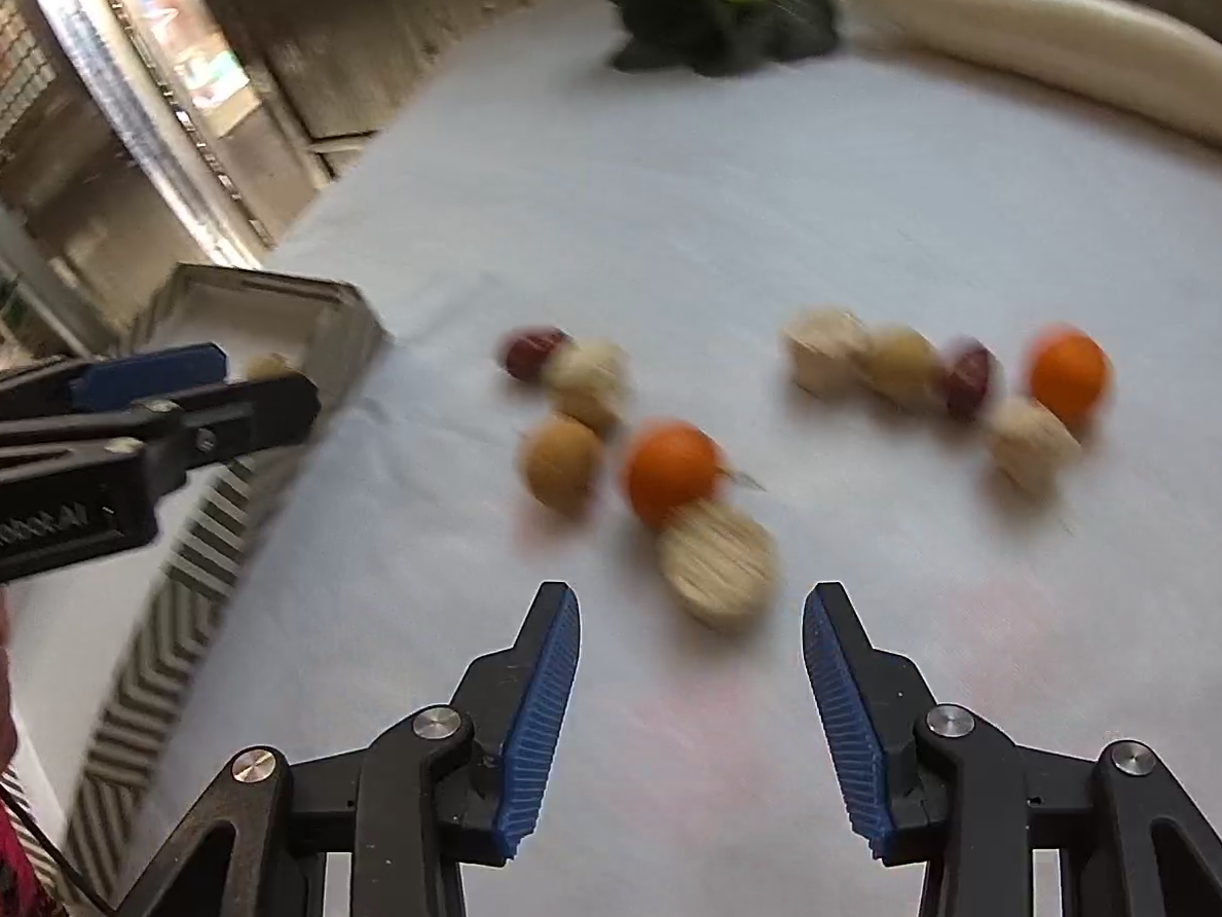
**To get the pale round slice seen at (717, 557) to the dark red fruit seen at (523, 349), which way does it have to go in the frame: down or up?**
up

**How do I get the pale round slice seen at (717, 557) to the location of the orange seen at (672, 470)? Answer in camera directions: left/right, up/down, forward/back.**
left: 1.3 cm, up: 2.4 cm, forward: 0.8 cm

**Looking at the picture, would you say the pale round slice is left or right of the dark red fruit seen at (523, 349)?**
right

